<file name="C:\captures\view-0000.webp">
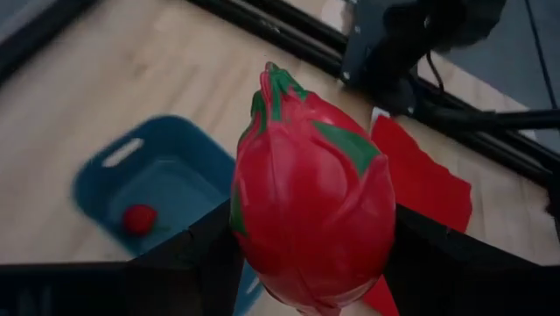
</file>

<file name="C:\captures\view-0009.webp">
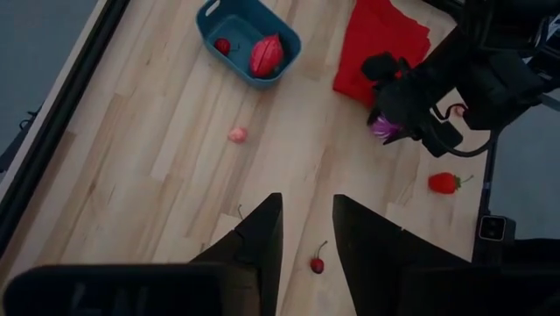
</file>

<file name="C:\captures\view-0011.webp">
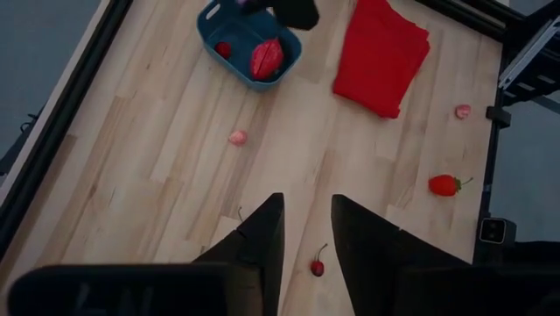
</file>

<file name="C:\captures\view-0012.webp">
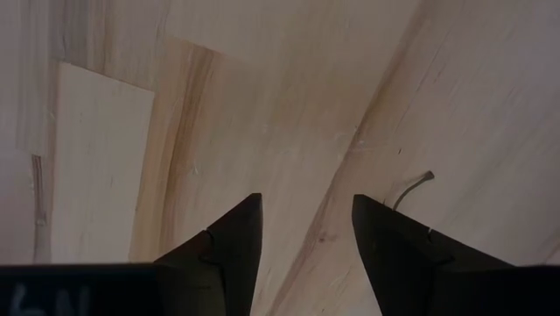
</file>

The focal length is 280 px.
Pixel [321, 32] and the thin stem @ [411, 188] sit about 9 cm from each other.
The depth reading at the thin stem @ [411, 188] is 15 cm.
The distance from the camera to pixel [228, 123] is 13 cm.
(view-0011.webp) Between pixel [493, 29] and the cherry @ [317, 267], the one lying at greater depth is pixel [493, 29].
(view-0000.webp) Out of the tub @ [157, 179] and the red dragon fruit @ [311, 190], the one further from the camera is the tub.
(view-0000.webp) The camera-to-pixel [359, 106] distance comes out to 41 cm.
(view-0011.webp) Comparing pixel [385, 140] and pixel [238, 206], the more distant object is pixel [385, 140].
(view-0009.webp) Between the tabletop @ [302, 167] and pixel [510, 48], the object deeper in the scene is the tabletop @ [302, 167].
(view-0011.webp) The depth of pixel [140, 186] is 42 cm.
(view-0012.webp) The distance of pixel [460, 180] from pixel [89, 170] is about 19 cm.
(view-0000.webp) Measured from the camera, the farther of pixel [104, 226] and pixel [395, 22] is pixel [395, 22].
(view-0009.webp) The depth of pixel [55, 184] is 39 cm.
